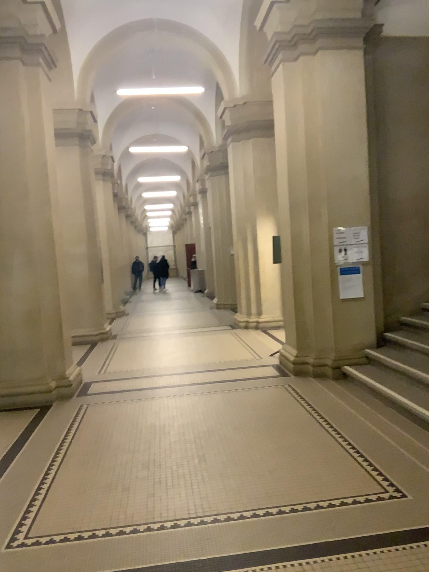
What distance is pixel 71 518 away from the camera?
9.69ft

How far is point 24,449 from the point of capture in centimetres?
407

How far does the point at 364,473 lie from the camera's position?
3301 mm

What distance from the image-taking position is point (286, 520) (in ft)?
9.12

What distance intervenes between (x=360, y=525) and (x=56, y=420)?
318 centimetres

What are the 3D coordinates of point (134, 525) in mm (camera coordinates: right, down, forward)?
(-472, 1457, 2836)

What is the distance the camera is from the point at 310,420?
4.40 meters

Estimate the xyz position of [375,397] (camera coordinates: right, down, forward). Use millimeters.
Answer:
(1627, 1186, 4801)

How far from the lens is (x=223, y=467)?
3.54 metres

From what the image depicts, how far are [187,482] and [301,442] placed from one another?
3.52 ft

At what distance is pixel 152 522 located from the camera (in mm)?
2848

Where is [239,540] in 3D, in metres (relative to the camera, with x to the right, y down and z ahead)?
(0.14, 1.44, 2.63)

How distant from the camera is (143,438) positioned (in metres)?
4.21

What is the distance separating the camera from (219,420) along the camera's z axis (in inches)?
179
